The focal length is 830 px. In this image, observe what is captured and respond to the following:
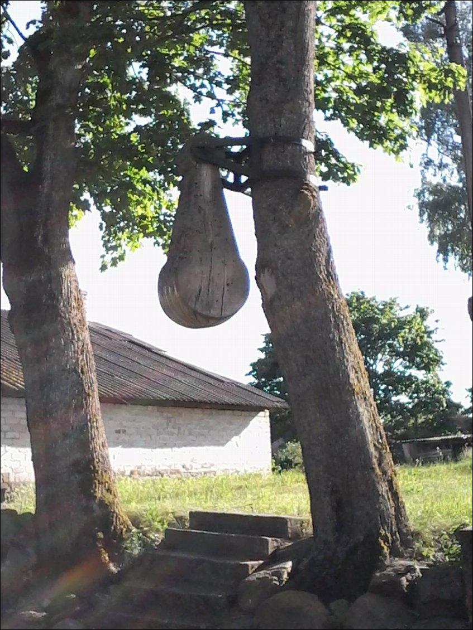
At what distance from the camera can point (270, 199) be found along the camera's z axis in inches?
244

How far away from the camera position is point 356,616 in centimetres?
530

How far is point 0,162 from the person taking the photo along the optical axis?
8.13m

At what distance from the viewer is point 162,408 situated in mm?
16875

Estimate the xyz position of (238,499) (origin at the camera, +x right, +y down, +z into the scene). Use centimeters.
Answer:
(2, 222, 998)

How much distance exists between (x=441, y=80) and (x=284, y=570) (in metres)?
6.30

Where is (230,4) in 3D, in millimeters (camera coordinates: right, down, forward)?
(-74, -3762, 10086)

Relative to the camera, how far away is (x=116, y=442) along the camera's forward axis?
1581 centimetres

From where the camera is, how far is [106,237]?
11.9 meters

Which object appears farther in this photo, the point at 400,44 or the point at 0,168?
the point at 400,44

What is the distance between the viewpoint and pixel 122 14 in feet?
28.2

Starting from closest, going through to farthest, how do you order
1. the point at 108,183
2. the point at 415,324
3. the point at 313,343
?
the point at 313,343 < the point at 108,183 < the point at 415,324

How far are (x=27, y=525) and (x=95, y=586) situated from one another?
188cm

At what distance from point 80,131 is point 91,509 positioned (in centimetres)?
487

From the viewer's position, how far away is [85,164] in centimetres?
898

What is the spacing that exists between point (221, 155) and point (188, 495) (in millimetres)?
5941

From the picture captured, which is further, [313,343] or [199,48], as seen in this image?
[199,48]

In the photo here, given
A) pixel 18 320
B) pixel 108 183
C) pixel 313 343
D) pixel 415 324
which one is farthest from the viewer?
pixel 415 324

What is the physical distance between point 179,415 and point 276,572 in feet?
37.2

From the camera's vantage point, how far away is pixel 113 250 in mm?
12039

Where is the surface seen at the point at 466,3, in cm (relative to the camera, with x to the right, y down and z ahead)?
(721, -978, 2612)

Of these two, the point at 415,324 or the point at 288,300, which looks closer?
the point at 288,300

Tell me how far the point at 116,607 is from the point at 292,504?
2710 millimetres
